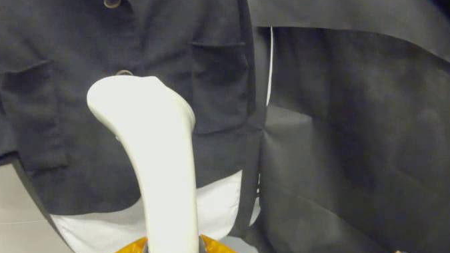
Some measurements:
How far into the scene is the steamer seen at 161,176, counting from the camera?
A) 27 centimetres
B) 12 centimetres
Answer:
B
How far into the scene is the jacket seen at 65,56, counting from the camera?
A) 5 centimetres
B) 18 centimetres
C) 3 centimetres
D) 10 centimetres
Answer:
B
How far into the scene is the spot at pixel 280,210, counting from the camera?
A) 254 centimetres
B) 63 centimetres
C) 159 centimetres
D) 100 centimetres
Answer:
D
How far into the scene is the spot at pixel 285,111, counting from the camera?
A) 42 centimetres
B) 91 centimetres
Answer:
B
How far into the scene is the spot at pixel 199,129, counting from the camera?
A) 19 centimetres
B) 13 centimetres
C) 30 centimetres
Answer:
C
